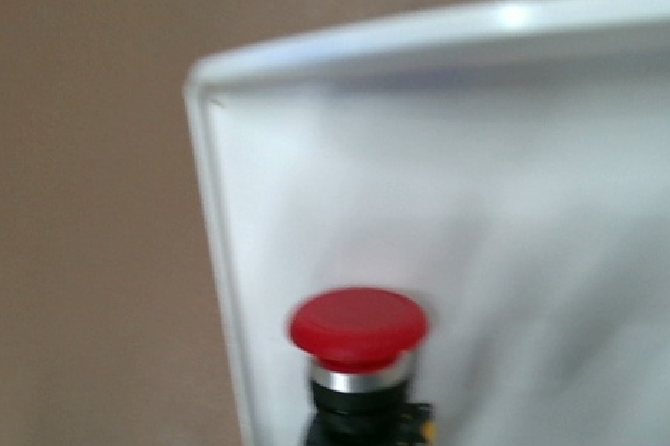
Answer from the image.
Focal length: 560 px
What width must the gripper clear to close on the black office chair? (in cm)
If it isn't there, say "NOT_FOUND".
NOT_FOUND
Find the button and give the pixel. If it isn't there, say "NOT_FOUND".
(359, 324)
